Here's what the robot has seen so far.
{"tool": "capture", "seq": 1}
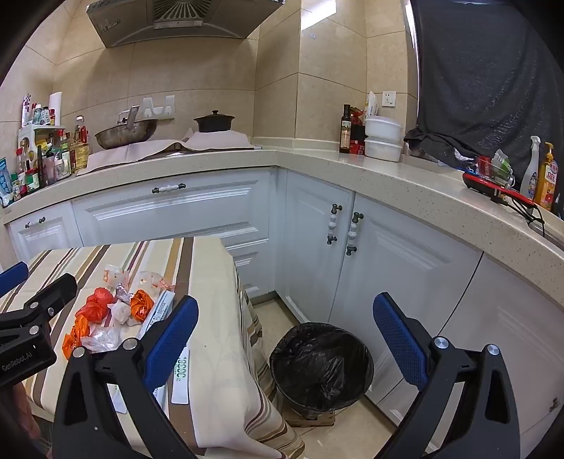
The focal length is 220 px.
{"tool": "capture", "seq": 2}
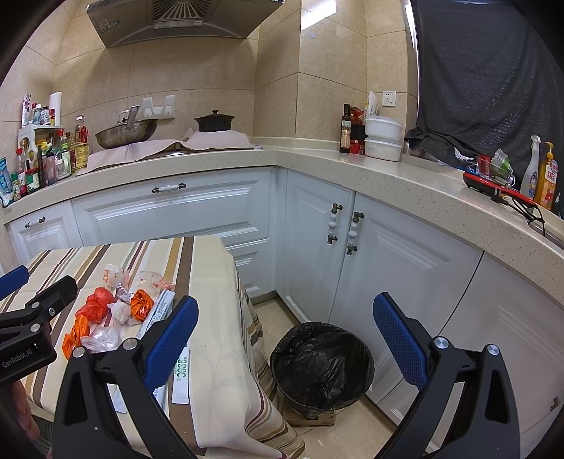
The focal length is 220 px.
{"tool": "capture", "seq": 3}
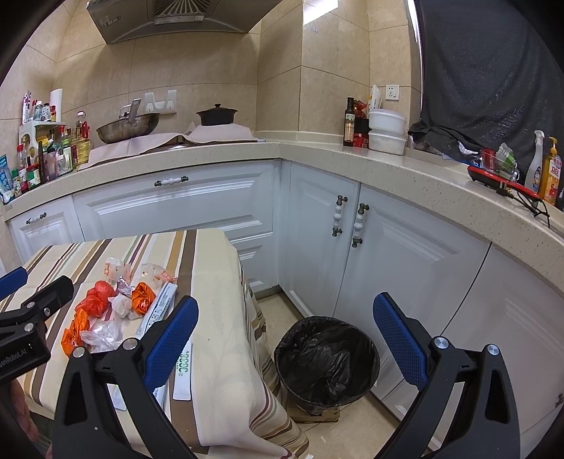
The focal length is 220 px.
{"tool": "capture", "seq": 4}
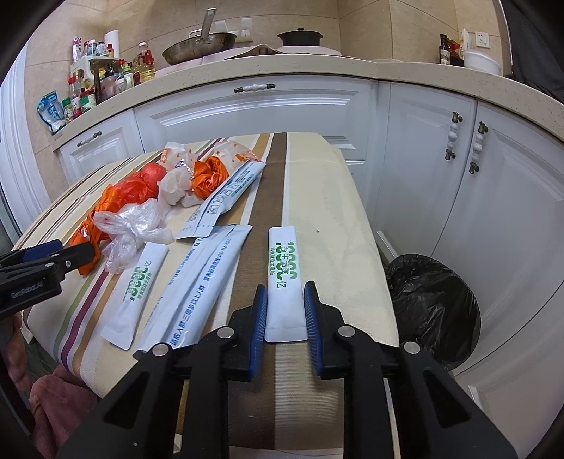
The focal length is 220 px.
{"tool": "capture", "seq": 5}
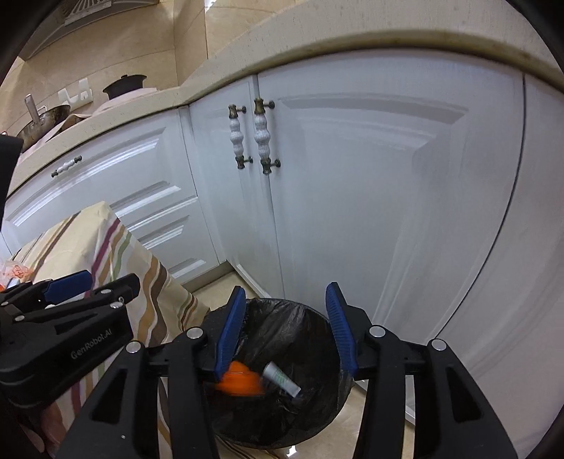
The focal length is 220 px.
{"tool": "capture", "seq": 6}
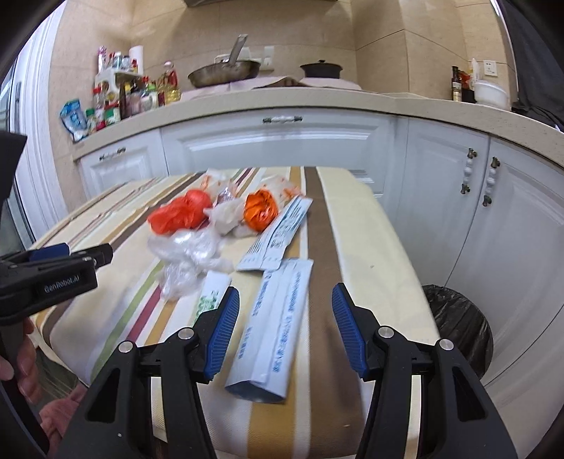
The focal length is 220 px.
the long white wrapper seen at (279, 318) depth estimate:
127mm
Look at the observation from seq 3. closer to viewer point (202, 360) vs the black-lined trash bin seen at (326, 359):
Point (202, 360)
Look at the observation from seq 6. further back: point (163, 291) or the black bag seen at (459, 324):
The black bag seen at (459, 324)
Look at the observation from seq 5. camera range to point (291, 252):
414mm
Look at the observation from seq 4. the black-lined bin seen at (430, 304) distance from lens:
411mm
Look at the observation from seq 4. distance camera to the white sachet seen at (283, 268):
139mm
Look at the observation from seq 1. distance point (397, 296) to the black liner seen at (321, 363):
301mm
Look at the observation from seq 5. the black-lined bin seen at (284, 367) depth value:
359mm
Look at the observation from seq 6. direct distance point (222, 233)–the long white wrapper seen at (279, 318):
137mm
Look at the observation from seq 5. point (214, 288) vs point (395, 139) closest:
Point (395, 139)
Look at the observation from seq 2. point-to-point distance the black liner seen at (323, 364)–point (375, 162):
649mm
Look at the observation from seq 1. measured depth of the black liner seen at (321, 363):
554mm
